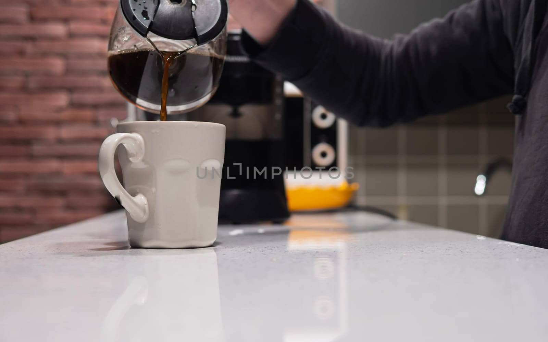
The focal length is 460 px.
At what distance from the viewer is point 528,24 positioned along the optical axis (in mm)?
630

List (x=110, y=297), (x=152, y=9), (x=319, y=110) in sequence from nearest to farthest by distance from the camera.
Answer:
(x=110, y=297)
(x=152, y=9)
(x=319, y=110)

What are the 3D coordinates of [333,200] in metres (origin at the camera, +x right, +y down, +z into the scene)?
(0.14, 0.07, 1.06)

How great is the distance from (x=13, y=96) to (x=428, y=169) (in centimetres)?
160

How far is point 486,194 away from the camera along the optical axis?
6.13 ft

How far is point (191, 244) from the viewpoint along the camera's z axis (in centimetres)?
45

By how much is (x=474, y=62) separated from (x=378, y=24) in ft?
2.73

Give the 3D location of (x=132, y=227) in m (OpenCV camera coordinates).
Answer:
(-0.14, 0.06, 0.45)

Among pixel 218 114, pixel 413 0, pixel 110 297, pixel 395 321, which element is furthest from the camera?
pixel 413 0

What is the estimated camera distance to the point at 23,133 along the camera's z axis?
1.68 metres

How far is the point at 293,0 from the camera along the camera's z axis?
26.9 inches

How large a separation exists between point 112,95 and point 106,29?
0.24 m

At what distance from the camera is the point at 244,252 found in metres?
0.44

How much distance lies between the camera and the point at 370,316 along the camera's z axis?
0.77ft

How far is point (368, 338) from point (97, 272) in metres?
0.22

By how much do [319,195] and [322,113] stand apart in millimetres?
305

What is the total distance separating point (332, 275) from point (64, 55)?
1.66 m

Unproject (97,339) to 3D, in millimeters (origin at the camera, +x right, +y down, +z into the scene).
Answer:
(-77, 74, 202)

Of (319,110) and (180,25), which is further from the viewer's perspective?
(319,110)

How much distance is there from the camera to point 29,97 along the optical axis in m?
1.68

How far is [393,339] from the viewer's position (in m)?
0.20

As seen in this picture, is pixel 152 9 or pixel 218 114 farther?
pixel 218 114

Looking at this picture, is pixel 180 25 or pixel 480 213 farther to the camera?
pixel 480 213
